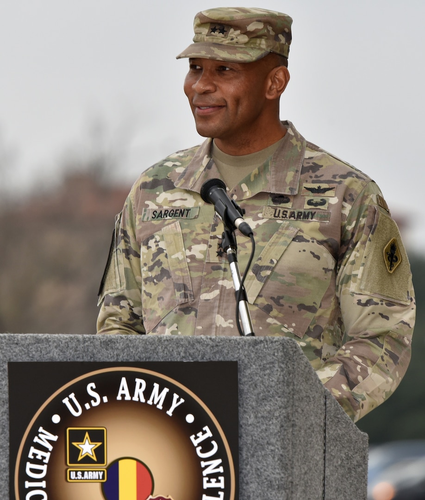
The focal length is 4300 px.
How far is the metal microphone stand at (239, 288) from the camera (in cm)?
787.5
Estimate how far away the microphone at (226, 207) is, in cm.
795.0
